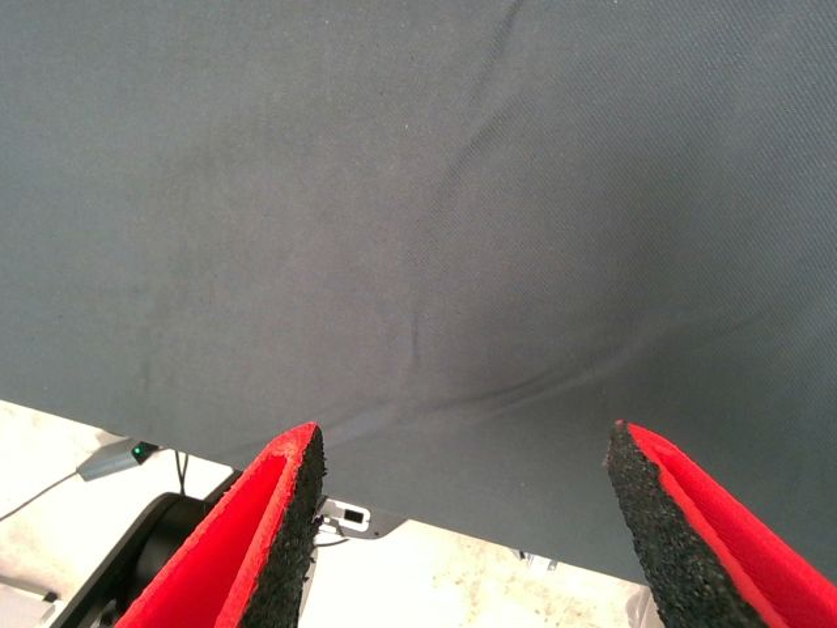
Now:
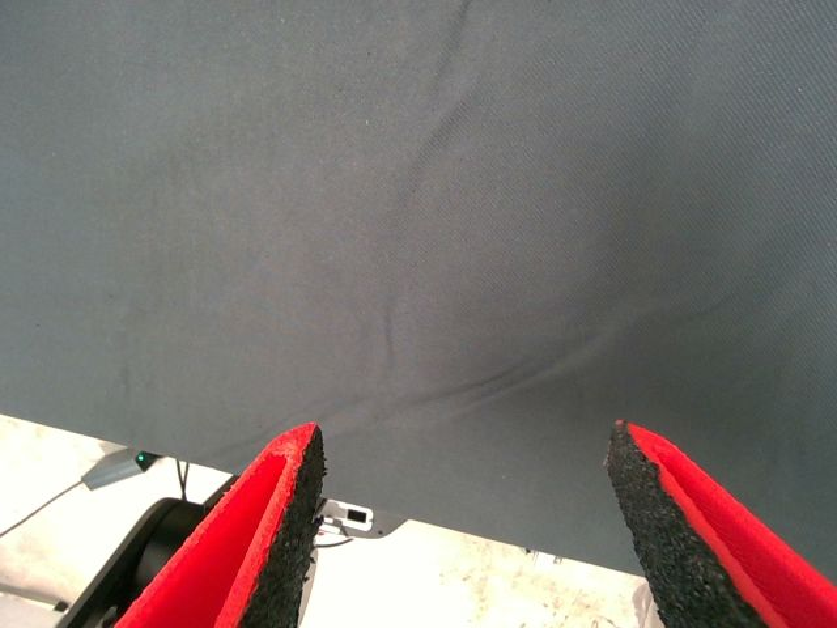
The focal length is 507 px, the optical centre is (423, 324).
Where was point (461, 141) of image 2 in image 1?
[499, 149]
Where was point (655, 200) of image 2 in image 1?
[691, 215]
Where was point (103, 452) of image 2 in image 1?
[100, 443]
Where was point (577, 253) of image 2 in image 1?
[610, 264]
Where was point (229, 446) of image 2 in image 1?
[247, 445]
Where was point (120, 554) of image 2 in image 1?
[122, 547]
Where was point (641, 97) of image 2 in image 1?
[683, 112]
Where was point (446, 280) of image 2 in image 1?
[477, 286]
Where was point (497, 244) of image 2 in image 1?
[530, 252]
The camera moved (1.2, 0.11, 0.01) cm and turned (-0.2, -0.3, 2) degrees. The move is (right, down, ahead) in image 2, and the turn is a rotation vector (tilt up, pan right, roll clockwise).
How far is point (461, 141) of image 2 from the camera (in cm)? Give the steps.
Match in image 1: (499, 149)
Lens distortion: small
With the camera's turn undone = (499, 149) rotated by (0.2, 0.3, -2) degrees = (496, 144)
Shift in x = 496 - 461 = 35 px
Pixels from centre = 496 - 423 = 73 px
Depth = (focal length * move right - pixels from centre * move ahead) / shift = (507 * 1.2 - 73 * 0.01) / 35 = (608.4 - 0.73) / 35 = 607.67 / 35 = 17.4 cm
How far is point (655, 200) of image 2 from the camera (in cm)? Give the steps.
Match in image 1: (691, 215)
Lens distortion: small
With the camera's turn undone = (691, 215) rotated by (0.2, 0.3, -2) degrees = (691, 203)
Shift in x = 691 - 655 = 36 px
Pixels from centre = 691 - 423 = 268 px
Depth = (focal length * move right - pixels from centre * move ahead) / shift = (507 * 1.2 - 268 * 0.01) / 36 = (608.4 - 2.68) / 36 = 605.72 / 36 = 16.8 cm
